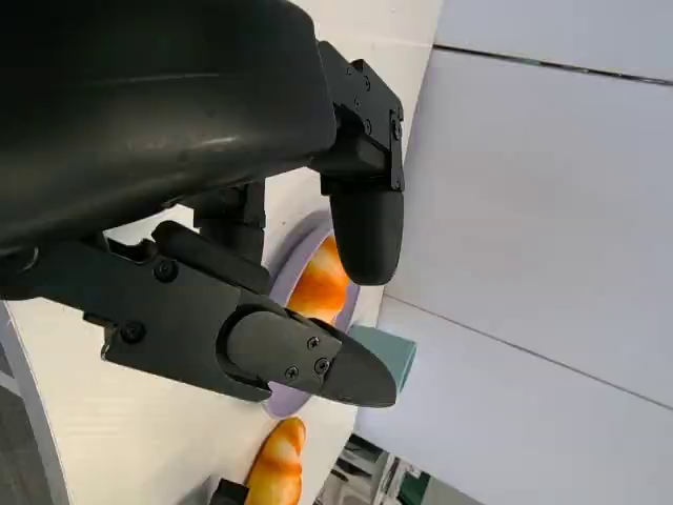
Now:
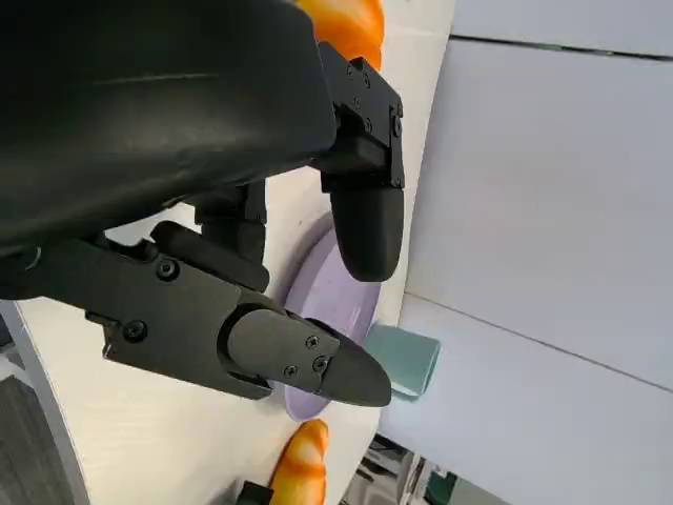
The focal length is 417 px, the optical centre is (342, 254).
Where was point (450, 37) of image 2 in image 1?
[434, 47]
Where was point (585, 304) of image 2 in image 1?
[556, 310]
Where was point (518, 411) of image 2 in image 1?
[491, 413]
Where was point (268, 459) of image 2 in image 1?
[244, 456]
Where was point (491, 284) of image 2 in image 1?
[468, 288]
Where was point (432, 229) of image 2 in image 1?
[412, 233]
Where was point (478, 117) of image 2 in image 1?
[460, 125]
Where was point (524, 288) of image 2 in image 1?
[499, 293]
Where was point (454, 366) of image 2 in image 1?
[430, 368]
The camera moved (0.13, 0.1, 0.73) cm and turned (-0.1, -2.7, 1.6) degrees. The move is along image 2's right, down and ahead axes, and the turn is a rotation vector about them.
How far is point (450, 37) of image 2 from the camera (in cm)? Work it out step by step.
Match in image 1: (434, 47)
Lens distortion: small
Without the rotation = (434, 47) rotated by (0.1, 2.7, -1.6) degrees = (449, 41)
Parallax in y = 41 - 37 = 4 px, too small to triangulate
Estimated depth: about 54.3 cm
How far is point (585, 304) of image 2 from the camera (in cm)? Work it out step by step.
Match in image 1: (556, 310)
Lens distortion: small
Without the rotation = (556, 310) rotated by (0.1, 2.7, -1.6) degrees = (583, 304)
Parallax in x = 583 - 585 = -2 px, too small to triangulate
Estimated depth: about 56.0 cm
